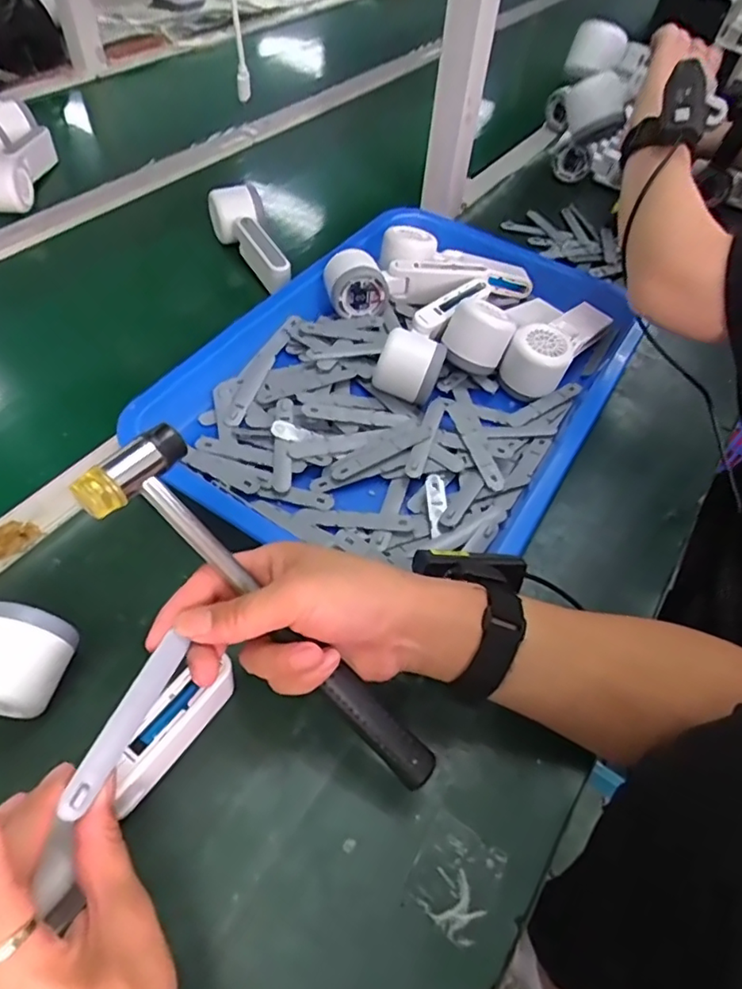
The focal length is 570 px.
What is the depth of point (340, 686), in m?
0.306
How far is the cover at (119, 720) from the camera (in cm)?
27.7
